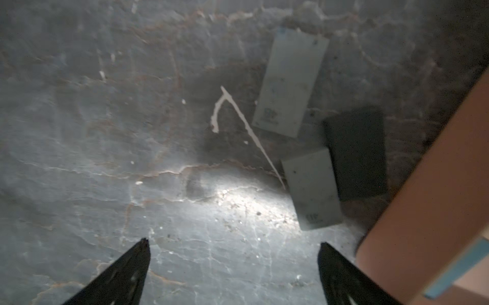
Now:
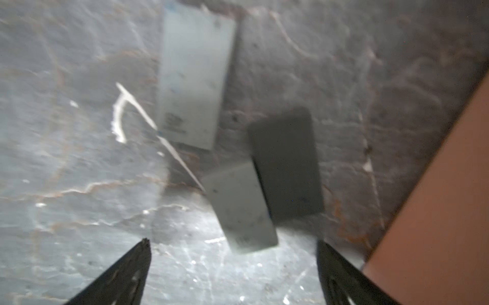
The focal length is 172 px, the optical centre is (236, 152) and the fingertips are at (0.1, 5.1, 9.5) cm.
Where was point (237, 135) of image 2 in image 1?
[312, 128]
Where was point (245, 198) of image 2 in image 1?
[319, 179]
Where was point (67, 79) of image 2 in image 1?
[182, 83]
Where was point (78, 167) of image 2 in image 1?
[176, 152]
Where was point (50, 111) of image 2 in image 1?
[164, 107]
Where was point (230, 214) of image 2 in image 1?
[304, 192]
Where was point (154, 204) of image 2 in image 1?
[233, 185]
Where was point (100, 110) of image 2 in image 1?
[204, 106]
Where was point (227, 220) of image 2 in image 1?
[301, 198]
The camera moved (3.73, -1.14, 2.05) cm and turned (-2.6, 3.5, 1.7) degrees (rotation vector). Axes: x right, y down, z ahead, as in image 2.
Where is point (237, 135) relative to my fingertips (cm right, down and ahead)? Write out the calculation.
Match in image 1: (312, 128)
Lens distortion: small
With the camera's turn undone = (312, 128) rotated by (2.6, -3.5, -1.7) degrees = (299, 119)
Disparity in x = 299 - 237 = 62 px
Pixels from centre = 299 - 236 = 63 px
Depth = (focal length * move right - pixels from centre * move ahead) / disparity = (172 * 3.73 - 63 * 2.05) / 62 = (641.56 - 129.15) / 62 = 512.41 / 62 = 8.3 cm
Right of the camera = (x - centre x) * depth / focal length = (237 - 236) * 8.3 / 172 = 0.0 cm
Down from the camera = (y - centre y) * depth / focal length = (135 - 152) * 8.3 / 172 = -0.8 cm
From the fingertips = (right, down, depth) - fingertips = (0.0, -0.8, 8.3) - (0.1, 5.1, 9.5) = (-0.1, -5.9, -1.2) cm
Between the fingers? no
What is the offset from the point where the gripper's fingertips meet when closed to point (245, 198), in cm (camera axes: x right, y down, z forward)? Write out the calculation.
Match in image 1: (319, 179)
Lens distortion: small
With the camera's turn undone = (319, 179) rotated by (2.6, -3.5, -1.7) degrees = (307, 168)
Disparity in x = 307 - 245 = 62 px
Pixels from centre = 307 - 236 = 71 px
Depth = (focal length * move right - pixels from centre * move ahead) / disparity = (172 * 3.73 - 71 * 2.05) / 62 = (641.56 - 145.55) / 62 = 496.01 / 62 = 8.0 cm
Right of the camera: about 0.5 cm
Down from the camera: about 2.0 cm
From the fingertips = (right, down, depth) - fingertips = (0.5, 2.0, 8.0) - (0.1, 5.1, 9.5) = (0.4, -3.1, -1.5) cm
Between the fingers? no
